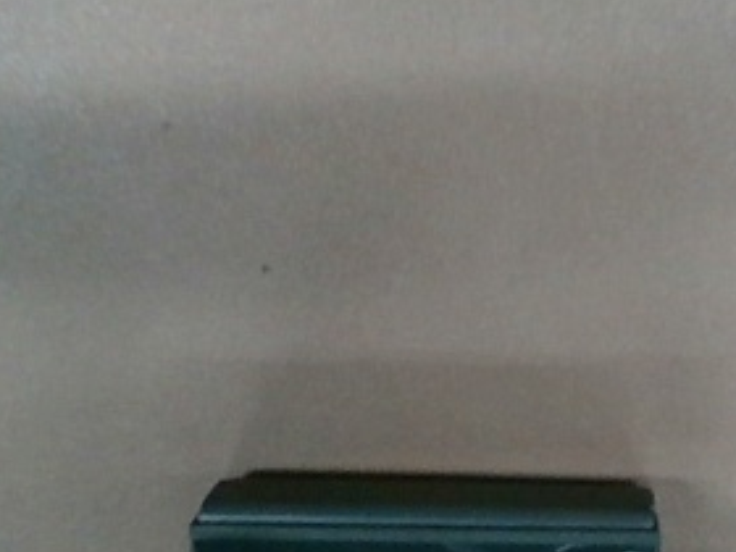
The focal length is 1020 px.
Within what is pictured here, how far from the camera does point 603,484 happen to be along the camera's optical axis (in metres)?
0.162

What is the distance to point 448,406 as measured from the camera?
164 mm

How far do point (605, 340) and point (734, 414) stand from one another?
24mm

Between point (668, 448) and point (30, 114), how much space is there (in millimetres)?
113

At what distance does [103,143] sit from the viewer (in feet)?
0.544

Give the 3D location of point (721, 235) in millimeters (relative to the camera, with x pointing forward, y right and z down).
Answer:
(149, 54, -6)

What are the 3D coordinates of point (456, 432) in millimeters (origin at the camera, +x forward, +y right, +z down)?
(165, 15, 25)

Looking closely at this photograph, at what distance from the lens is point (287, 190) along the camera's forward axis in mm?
162

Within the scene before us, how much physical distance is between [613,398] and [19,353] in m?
0.097

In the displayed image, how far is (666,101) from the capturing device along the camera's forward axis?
147mm

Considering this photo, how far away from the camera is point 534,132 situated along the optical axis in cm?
15.2

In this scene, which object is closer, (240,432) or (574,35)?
(574,35)

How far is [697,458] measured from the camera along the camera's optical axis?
15.8 cm

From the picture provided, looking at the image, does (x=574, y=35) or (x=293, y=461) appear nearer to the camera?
(x=574, y=35)

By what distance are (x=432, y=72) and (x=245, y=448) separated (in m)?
0.069

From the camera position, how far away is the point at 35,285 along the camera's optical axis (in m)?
0.174

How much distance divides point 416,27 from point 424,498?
0.072 m

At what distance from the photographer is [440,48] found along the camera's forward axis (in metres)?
0.152

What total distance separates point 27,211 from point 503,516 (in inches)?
3.49

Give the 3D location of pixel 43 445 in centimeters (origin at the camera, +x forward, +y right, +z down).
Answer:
(18.0, -5.3, 2.8)
